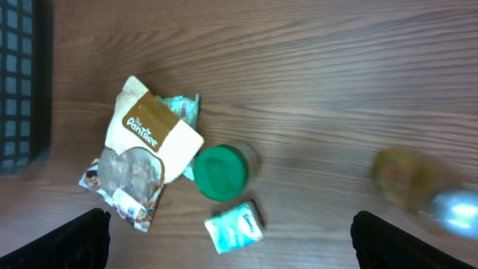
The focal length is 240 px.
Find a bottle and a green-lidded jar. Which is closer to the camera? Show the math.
Bottle: pixel (417, 182), depth ≈ 19.7 cm
Green-lidded jar: pixel (226, 164), depth ≈ 28.4 cm
Depths: 19.7 < 28.4
Closer: bottle
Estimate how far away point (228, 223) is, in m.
0.34
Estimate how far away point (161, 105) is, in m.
0.34
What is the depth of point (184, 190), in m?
0.40
